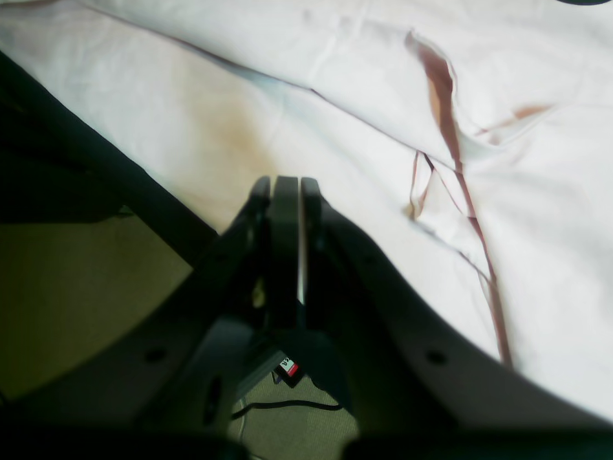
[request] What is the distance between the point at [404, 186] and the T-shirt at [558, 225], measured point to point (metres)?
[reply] Approx. 0.072 m
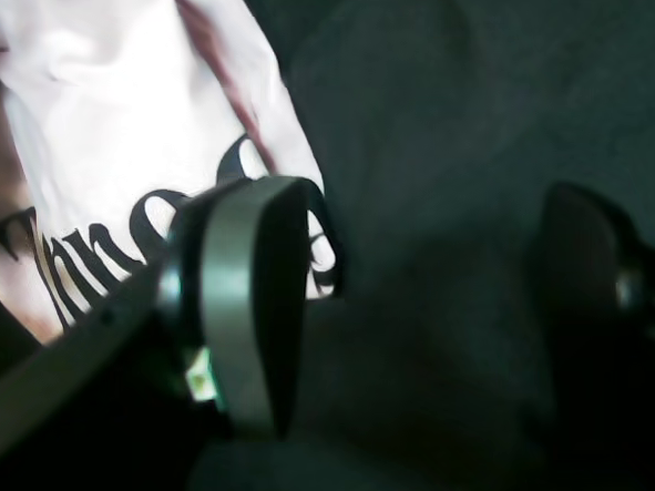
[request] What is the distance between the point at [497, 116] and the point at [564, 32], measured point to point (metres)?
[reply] Approx. 0.033 m
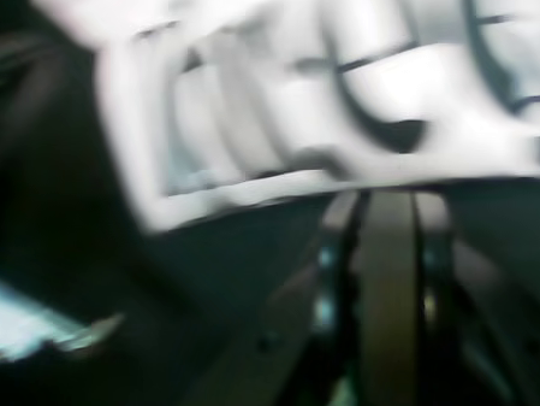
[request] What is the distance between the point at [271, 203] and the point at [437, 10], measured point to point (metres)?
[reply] Approx. 0.108 m
